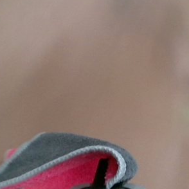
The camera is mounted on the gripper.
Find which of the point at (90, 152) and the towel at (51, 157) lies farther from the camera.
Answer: The towel at (51, 157), I'd say.
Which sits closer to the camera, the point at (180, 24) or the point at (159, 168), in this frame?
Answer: The point at (159, 168), by the look of it.
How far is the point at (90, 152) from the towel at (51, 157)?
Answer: My estimate is 4.1cm.
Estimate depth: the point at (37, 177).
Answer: Maybe 18.8cm.
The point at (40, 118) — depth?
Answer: I'd estimate 45.8cm.
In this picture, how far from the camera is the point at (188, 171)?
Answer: Estimated at 69.7cm.
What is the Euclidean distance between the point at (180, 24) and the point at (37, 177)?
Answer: Looks like 105.5cm.
